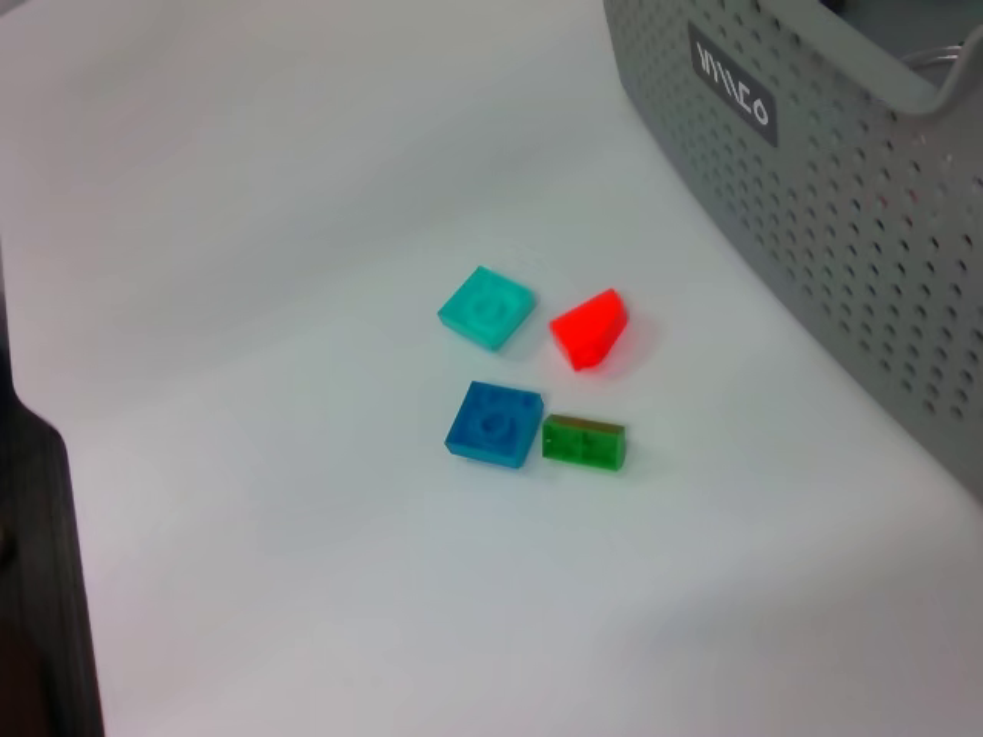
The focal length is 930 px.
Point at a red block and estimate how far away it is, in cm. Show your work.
Position in the image: (592, 326)
Endpoints: (563, 349), (625, 313)
Apparent size = √((625 - 563)² + (349 - 313)²) = 72 px
Actual size ≈ 3.2 cm
Depth = focal length · actual size / apparent size = 930 · 3.2 / 72 = 41.3 cm
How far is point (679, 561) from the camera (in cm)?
33.7
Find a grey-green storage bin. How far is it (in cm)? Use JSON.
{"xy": [831, 154], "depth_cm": 27.9}
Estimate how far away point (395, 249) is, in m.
0.46
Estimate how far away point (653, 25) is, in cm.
36.8
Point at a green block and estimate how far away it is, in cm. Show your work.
Position in the image: (592, 444)
Endpoints: (543, 435), (625, 449)
Apparent size = √((625 - 543)² + (449 - 435)²) = 83 px
Actual size ≈ 3.3 cm
Depth = focal length · actual size / apparent size = 930 · 3.3 / 83 = 37.0 cm
